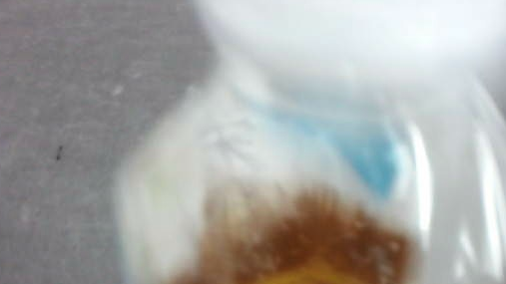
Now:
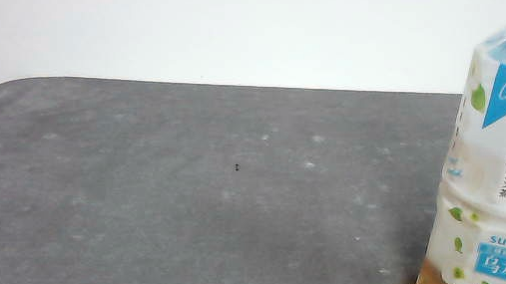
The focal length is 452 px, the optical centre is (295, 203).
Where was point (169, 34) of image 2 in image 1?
out of view
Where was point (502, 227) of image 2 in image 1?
out of view
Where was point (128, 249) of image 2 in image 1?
out of view
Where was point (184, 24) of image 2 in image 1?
out of view
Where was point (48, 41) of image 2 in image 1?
out of view
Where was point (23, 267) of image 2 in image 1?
out of view
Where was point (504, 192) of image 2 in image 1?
out of view
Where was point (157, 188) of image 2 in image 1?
out of view
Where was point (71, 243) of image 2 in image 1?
out of view
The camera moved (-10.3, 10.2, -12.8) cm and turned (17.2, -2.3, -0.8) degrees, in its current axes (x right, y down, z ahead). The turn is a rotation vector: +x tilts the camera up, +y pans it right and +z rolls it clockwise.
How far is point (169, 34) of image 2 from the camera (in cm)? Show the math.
Match in image 1: out of view, so can't triangulate
Depth ≈ 66.7 cm
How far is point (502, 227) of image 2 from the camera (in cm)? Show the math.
Match in image 1: out of view, so can't triangulate
Depth ≈ 21.6 cm
